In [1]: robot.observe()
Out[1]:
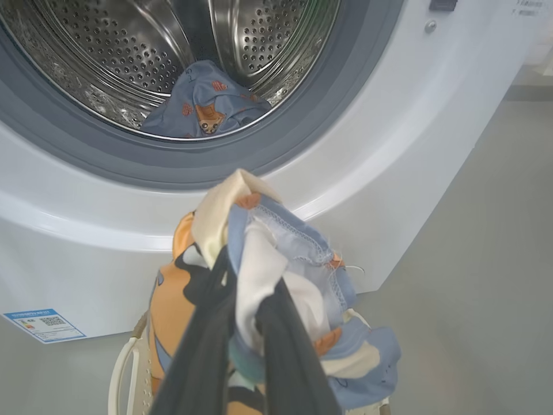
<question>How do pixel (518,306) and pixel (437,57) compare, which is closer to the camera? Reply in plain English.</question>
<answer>Should be pixel (437,57).</answer>
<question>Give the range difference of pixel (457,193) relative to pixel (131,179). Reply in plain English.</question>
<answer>18.8 inches more distance.</answer>
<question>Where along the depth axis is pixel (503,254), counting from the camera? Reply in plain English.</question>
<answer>The camera is 23.4 inches from pixel (503,254).</answer>
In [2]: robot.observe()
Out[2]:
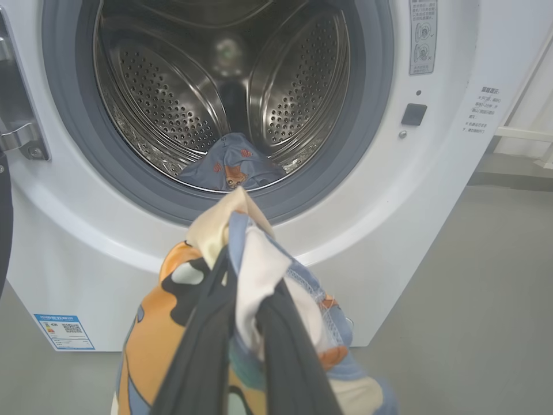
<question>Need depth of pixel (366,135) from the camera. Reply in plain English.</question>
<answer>It's about 11.9 inches away.</answer>
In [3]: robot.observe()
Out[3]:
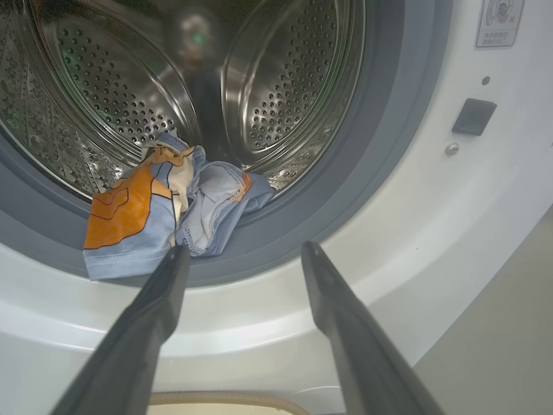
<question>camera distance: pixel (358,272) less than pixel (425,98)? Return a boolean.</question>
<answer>false</answer>
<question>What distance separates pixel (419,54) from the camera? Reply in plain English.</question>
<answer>5.9 inches, roughly.</answer>
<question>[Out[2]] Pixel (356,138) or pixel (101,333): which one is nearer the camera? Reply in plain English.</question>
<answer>Pixel (356,138) is in front.</answer>
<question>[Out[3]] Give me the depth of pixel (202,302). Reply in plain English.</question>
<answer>About 9.5 inches from the camera.</answer>
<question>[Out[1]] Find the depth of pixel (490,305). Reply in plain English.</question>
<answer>20.3 inches.</answer>
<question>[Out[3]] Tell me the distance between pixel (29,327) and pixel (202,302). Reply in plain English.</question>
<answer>Estimated: 5.7 inches.</answer>
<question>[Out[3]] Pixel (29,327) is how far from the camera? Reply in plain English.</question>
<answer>8.2 inches from the camera.</answer>
